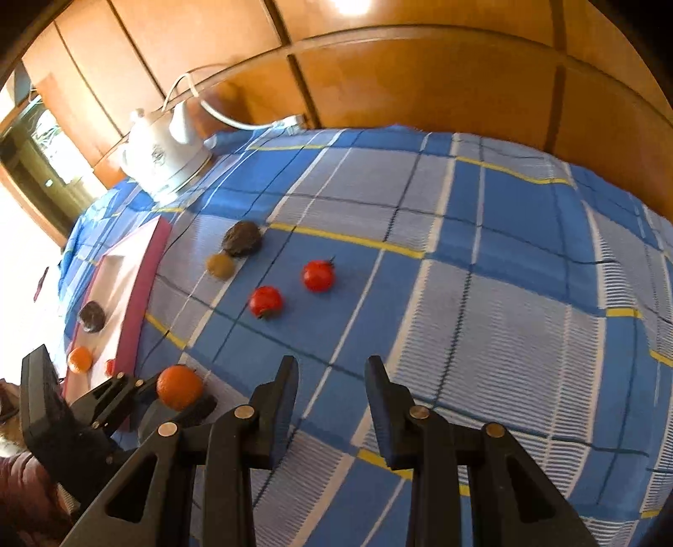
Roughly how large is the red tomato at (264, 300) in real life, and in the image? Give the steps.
Physical span ≈ 2.4 cm
Opposite edges: (260, 286), (269, 315)
Span in pixels = √((269 - 260)² + (315 - 286)²) = 30 px
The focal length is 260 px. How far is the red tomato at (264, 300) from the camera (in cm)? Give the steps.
Distance = focal length × physical span / span in pixels = 260 × 2.4 / 30 = 20.8 cm
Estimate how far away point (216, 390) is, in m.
0.19
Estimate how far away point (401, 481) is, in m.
0.12
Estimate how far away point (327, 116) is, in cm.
36.6
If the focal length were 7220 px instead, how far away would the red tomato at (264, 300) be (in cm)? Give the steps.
Distance = focal length × physical span / span in pixels = 7220 × 2.4 / 30 = 577.6 cm
